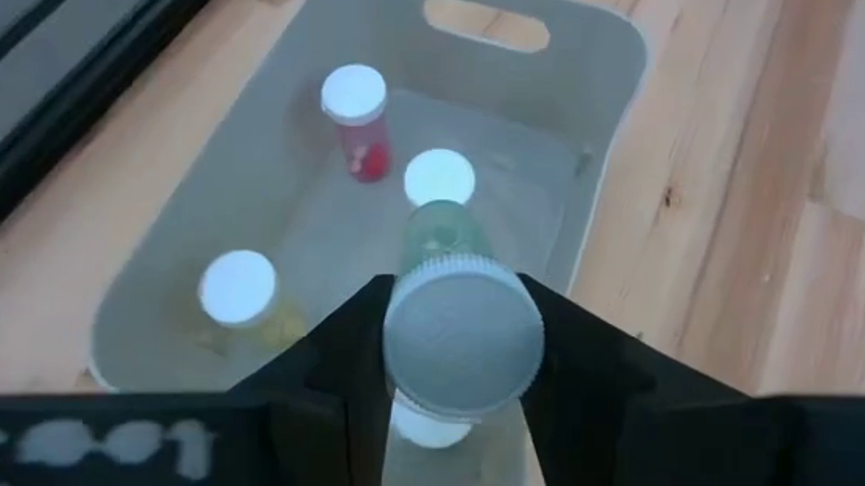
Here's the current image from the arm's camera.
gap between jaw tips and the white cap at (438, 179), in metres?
Estimated at 0.084m.
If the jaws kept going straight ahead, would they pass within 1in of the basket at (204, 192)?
No
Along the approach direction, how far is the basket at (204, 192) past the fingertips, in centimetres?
Something like 8.2cm.
